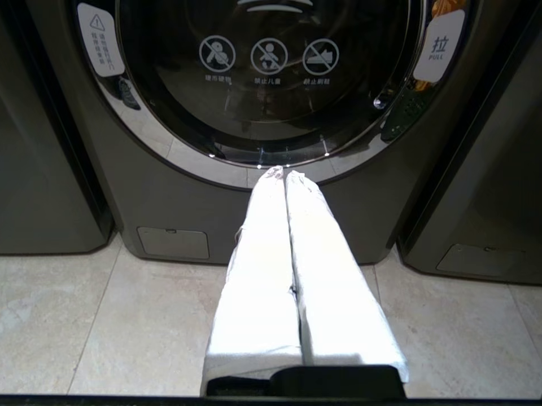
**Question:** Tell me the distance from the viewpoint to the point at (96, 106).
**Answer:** 58.8 cm

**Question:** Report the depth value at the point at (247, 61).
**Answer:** 54.3 cm

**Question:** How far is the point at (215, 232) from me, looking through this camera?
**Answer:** 83.2 cm

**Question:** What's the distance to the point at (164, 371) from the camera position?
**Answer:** 76.8 cm

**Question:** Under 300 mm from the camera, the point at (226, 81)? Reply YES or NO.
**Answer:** NO

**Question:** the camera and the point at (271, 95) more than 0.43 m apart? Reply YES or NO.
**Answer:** YES

